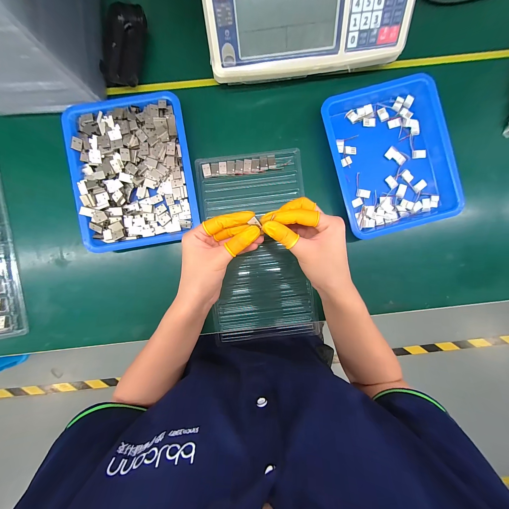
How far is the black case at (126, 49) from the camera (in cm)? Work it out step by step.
Endpoints: (126, 3), (119, 86)
Physical span ~ 12.6 cm
Apparent span = sqrt((126 - 119)**2 + (86 - 3)**2) = 83 px
Focal length ~ 220 px
Depth = focal length * physical span / apparent span = 220 * 12.6 / 83 = 33.4 cm
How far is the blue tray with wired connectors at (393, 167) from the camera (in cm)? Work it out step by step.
Endpoints: (374, 85), (412, 228)
Physical span ~ 22.4 cm
Apparent span = sqrt((412 - 374)**2 + (228 - 85)**2) = 148 px
Depth = focal length * physical span / apparent span = 220 * 22.4 / 148 = 33.3 cm
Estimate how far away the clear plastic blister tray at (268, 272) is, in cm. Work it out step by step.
Endpoints: (246, 154), (268, 336)
Physical span ~ 29.3 cm
Apparent span = sqrt((268 - 246)**2 + (336 - 154)**2) = 183 px
Depth = focal length * physical span / apparent span = 220 * 29.3 / 183 = 35.2 cm
